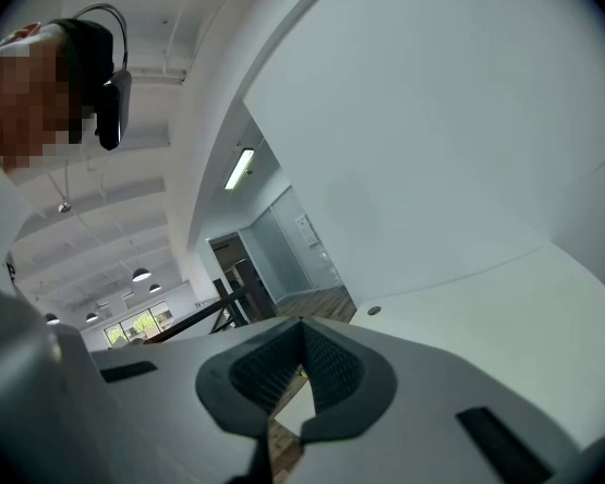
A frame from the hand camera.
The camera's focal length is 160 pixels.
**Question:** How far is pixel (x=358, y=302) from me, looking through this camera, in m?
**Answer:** around 0.810 m

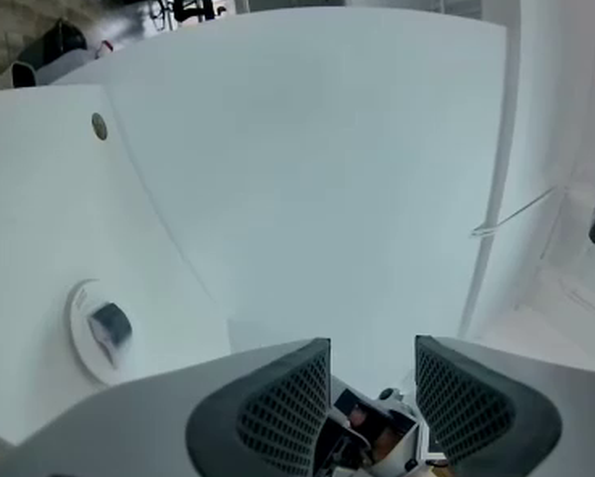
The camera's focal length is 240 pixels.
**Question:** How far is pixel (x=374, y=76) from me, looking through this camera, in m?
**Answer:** around 0.619 m

